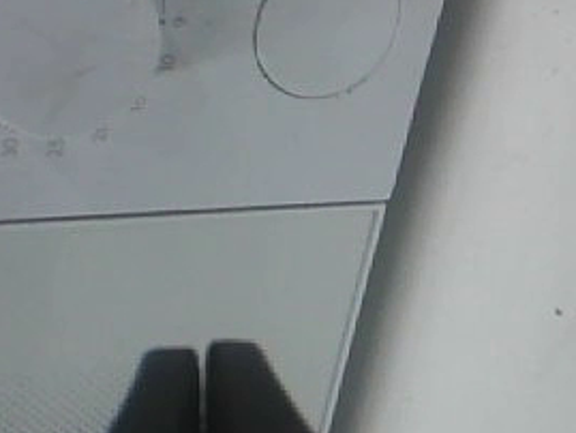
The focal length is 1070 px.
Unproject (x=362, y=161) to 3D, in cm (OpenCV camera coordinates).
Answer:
(1.8, -1.3, 25.5)

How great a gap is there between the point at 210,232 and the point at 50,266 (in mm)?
38

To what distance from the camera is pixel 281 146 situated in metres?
0.243

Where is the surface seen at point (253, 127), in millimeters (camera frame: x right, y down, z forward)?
(-8, -20, 237)

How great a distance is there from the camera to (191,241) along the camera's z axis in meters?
0.247

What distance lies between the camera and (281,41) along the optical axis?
0.229 metres

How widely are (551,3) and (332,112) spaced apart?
5.2cm

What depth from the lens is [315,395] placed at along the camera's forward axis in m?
0.292

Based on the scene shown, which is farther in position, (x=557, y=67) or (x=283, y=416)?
(x=557, y=67)

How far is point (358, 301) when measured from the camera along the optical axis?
0.919 feet

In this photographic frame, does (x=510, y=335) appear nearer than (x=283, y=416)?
No

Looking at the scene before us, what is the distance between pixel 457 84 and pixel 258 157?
5.5cm

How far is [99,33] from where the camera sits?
19.2 cm

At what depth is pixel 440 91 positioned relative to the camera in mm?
270

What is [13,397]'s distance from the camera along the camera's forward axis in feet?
0.822

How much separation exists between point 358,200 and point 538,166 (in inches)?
1.73

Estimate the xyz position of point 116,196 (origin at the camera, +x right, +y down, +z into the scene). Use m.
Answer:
(-0.038, -0.004, 0.232)

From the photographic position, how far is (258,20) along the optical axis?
22.4 centimetres

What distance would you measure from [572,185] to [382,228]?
2.78 inches
